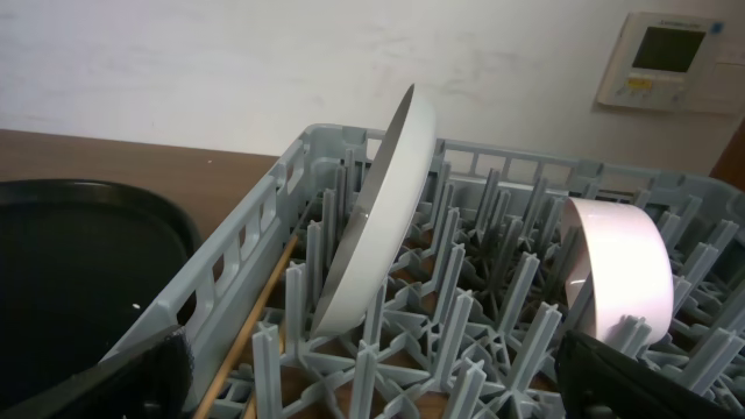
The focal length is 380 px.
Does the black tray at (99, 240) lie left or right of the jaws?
left
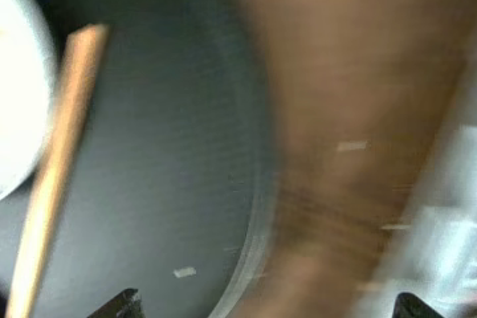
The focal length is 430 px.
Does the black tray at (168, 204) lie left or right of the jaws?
left
